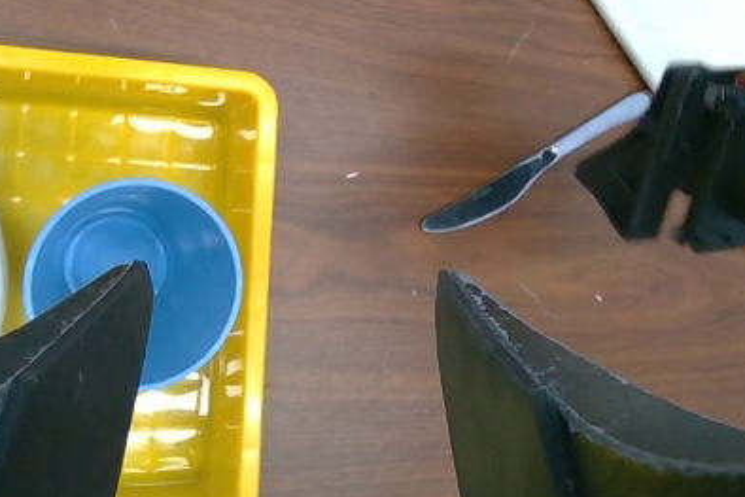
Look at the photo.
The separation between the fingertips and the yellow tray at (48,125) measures 307 mm.
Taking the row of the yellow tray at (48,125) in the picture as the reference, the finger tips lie below it.
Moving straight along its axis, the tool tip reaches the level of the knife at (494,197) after 240 mm.
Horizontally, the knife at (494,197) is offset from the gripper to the right.
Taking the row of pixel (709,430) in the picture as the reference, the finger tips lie above it.
